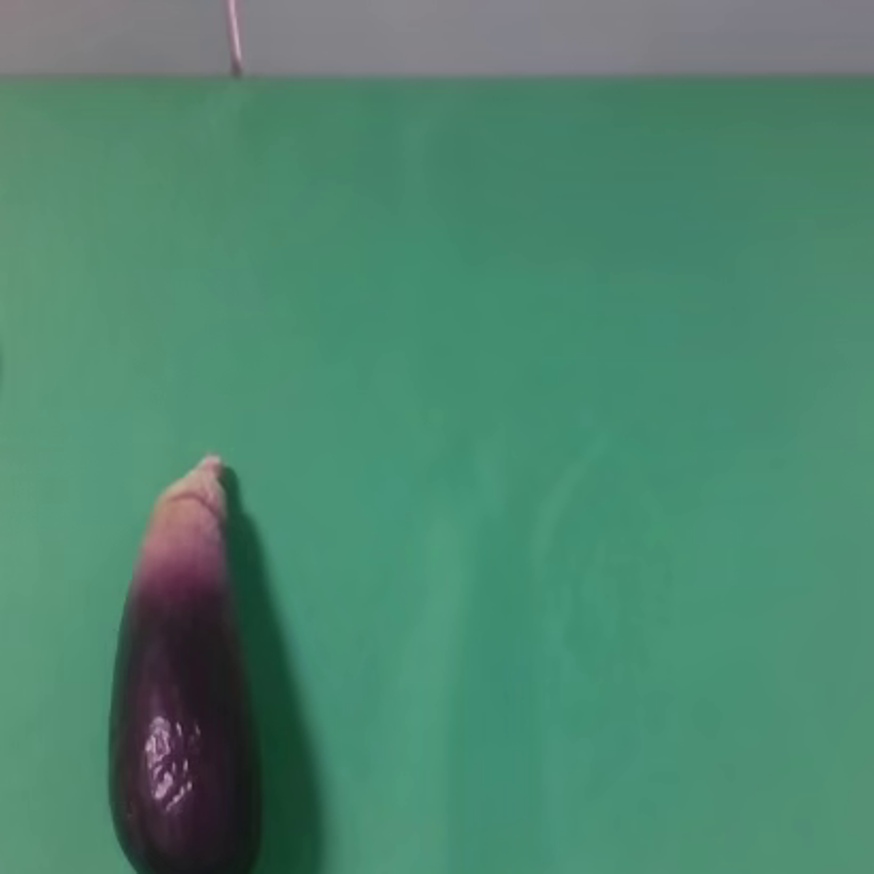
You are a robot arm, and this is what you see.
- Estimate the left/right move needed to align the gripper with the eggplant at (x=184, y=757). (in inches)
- left by 2.5 inches
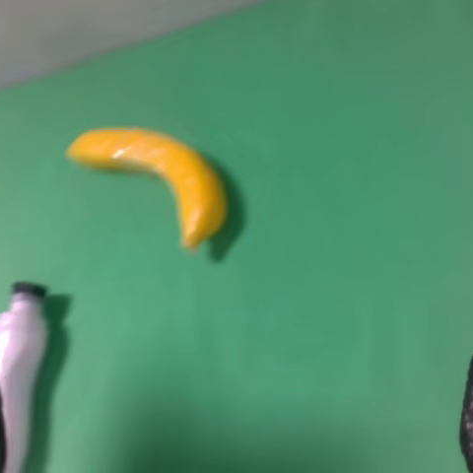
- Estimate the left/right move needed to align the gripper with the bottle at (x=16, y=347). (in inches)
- left by 5.6 inches
